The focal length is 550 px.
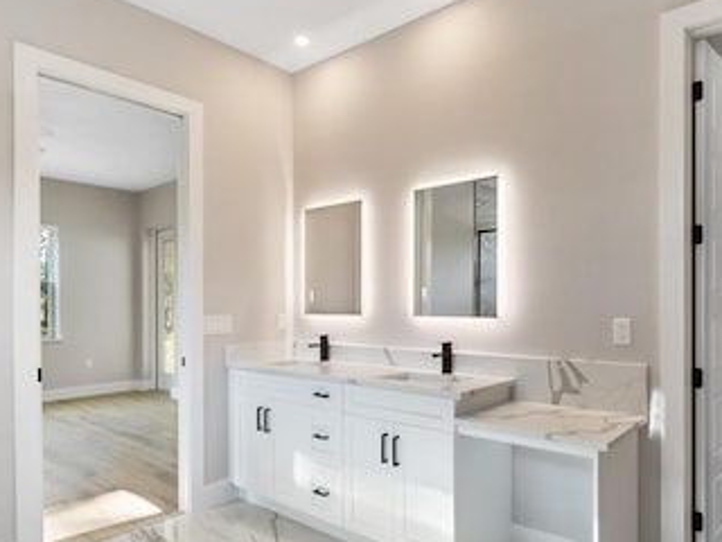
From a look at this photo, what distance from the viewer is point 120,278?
8.03 meters

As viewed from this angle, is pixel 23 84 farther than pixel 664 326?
Yes

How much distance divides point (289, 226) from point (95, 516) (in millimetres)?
2207

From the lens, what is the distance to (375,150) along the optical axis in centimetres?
354

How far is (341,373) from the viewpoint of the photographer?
124 inches

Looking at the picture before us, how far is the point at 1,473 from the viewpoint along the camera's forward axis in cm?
267

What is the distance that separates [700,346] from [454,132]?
1.68m

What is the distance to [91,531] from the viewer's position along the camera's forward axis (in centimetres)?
313

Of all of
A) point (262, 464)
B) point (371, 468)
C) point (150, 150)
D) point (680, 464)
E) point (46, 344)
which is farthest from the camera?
point (46, 344)

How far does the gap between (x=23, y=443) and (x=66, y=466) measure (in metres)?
1.97

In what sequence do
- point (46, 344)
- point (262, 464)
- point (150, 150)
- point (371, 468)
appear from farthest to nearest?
point (46, 344) > point (150, 150) > point (262, 464) > point (371, 468)

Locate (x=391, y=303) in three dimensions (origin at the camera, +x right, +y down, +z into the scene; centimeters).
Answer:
(20, 21, 345)

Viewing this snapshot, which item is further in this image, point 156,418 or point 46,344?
point 46,344

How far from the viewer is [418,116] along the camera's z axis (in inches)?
131

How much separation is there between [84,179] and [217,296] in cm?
495

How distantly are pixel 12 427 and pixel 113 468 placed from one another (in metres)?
1.83

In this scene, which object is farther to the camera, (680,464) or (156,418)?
(156,418)

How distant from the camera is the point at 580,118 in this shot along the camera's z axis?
2.61 metres

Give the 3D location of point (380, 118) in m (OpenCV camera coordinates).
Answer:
(0.13, -0.98, 3.52)

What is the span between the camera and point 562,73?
2.68 metres

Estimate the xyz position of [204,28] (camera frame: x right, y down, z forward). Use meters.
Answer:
(-0.98, -1.54, 3.51)

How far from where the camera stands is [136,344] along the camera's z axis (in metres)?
8.13

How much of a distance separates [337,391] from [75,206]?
6198 millimetres
